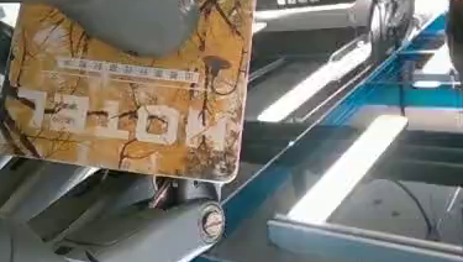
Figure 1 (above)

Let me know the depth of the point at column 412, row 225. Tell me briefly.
Maybe 10.6 ft.
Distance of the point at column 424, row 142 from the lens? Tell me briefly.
Roughly 12.3 ft.
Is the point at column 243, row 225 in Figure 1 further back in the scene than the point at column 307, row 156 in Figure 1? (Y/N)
N
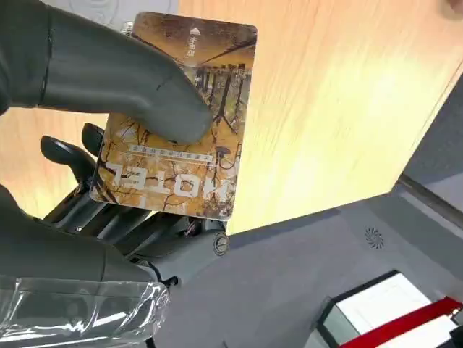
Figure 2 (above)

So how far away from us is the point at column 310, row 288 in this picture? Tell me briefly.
It's about 9.7 ft away.
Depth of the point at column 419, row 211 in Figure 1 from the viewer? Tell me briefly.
Looks like 11.0 ft.
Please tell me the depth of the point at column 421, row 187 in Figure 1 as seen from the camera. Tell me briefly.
Somewhere near 11.7 ft.
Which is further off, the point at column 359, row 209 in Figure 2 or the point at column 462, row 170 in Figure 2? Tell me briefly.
The point at column 462, row 170 in Figure 2 is the farther one.
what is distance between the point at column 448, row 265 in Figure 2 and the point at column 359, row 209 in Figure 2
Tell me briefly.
1.2 ft or so.
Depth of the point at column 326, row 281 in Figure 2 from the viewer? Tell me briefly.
It's roughly 10.0 ft from the lens.
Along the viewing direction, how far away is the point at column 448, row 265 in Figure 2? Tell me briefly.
3.7 ft or so.
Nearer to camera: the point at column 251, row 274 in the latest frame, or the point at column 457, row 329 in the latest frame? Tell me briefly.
The point at column 457, row 329 in the latest frame sits closer.
